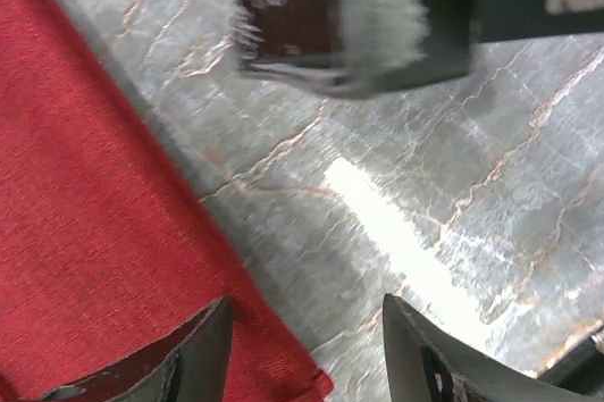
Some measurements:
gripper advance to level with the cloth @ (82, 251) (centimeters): 2
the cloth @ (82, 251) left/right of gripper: left
